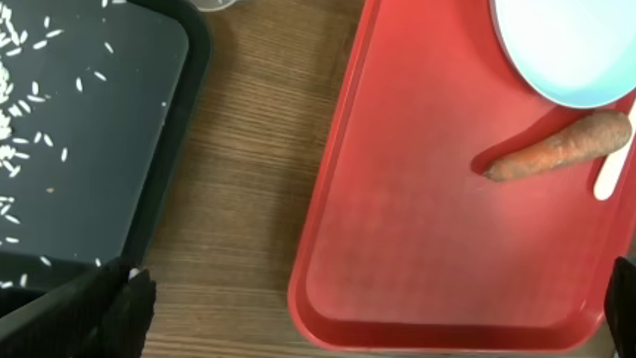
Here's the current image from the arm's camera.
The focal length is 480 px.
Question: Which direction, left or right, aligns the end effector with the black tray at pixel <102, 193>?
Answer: I'm going with left.

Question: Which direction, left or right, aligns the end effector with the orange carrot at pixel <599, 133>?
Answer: I'm going with right.

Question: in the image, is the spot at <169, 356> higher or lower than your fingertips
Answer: In the image, the spot at <169, 356> appears lower than the fingertips.

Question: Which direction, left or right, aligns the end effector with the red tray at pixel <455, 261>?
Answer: I'm going with right.

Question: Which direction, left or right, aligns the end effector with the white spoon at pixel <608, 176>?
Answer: I'm going with right.

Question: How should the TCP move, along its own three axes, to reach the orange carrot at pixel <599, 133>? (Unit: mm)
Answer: Shift 166 millimeters right, 98 millimeters down and 244 millimeters forward.

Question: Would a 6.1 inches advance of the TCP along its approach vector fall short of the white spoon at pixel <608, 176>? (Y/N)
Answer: Y

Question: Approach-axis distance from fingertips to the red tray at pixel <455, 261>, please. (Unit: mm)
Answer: I'd say 205 millimeters.

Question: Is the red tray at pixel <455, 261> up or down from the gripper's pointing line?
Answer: For pointing at the red tray at pixel <455, 261>, the required vertical shift in gripper coordinates is down.

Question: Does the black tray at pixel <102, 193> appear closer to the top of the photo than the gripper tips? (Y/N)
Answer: Y.

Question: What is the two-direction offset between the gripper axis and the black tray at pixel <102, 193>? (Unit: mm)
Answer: The in-plane displacement from the gripper axis to the black tray at pixel <102, 193> amounts to 151 millimeters left and 81 millimeters down.

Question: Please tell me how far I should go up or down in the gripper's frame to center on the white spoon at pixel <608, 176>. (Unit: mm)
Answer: The up/down move of the end effector in its own frame that lines it up with the white spoon at pixel <608, 176> is 152 millimeters down.

